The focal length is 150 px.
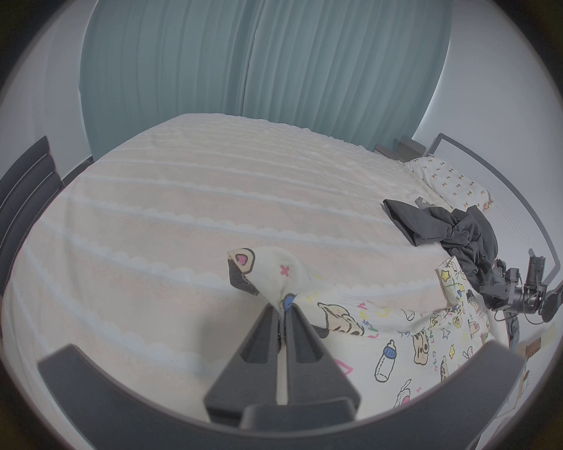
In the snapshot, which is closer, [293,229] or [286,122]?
[293,229]

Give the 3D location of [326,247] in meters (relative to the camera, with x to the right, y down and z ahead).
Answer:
(0.064, 0.030, 0.204)

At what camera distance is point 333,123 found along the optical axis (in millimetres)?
1083

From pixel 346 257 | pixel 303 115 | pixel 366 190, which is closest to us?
pixel 346 257

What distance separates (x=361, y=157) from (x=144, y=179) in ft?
2.76

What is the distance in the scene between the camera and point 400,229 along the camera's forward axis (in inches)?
11.07

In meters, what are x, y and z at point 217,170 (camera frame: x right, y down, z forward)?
(-0.130, -0.113, 0.287)

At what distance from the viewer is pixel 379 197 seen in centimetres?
37.0

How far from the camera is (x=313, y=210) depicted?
0.839 ft

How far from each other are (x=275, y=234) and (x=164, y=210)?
0.542ft

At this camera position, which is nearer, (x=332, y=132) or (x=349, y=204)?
(x=349, y=204)

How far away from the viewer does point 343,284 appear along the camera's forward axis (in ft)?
0.55

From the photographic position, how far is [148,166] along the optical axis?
0.837ft

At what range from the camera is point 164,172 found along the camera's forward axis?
0.25m

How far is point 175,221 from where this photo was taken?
177 mm

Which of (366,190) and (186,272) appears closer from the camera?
(186,272)

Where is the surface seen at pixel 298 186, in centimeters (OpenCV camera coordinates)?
(3.6, -7.8, 30.2)

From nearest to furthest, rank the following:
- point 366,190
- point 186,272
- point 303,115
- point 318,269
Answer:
1. point 186,272
2. point 318,269
3. point 366,190
4. point 303,115

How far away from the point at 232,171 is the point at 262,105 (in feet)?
3.32

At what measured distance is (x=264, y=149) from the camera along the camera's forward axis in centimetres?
42.1

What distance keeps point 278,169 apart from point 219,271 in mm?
269

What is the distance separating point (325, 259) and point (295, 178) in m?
0.20

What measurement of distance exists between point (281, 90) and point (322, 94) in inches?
12.22
